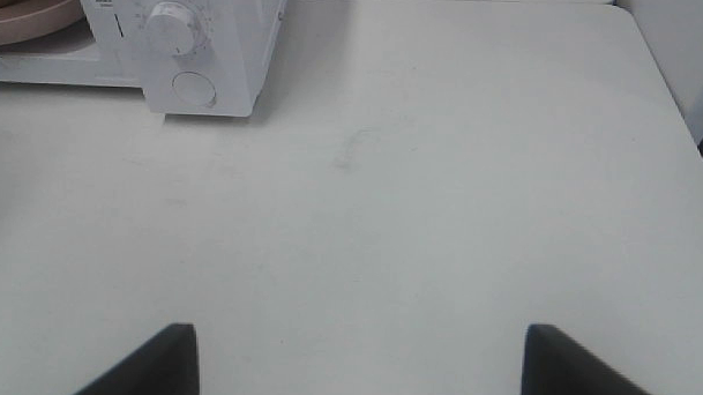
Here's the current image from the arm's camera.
Considering only the image's vertical axis, the way the round button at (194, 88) lies from the round control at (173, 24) is down.
The gripper lines up with the round button by moving to the left.
As viewed by the camera, the gripper fingers sit, relative to the round control, on the right.
